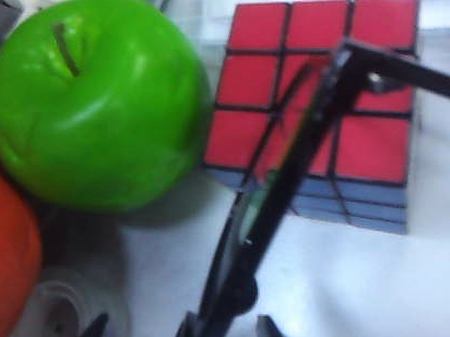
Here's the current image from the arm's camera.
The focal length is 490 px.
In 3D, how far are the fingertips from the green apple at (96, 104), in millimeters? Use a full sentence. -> Measured at the fingertips, my distance to the green apple at (96, 104) is 81 millimetres.
